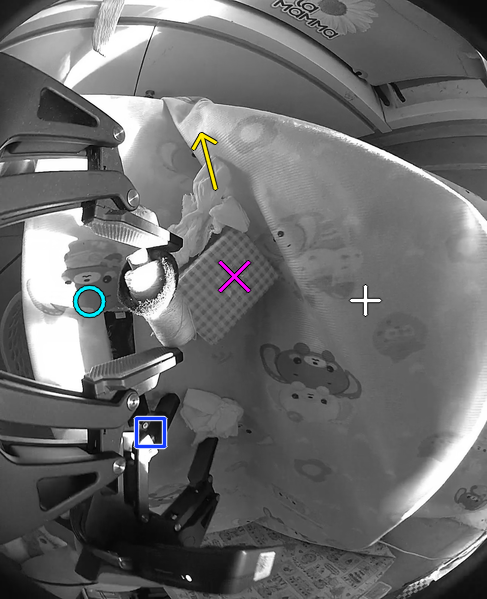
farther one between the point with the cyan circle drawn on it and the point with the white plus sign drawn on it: the point with the cyan circle drawn on it
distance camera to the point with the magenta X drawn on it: 0.158 metres
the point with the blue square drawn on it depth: 0.132 metres
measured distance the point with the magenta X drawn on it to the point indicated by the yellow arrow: 0.105 metres
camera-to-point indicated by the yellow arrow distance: 0.129 metres
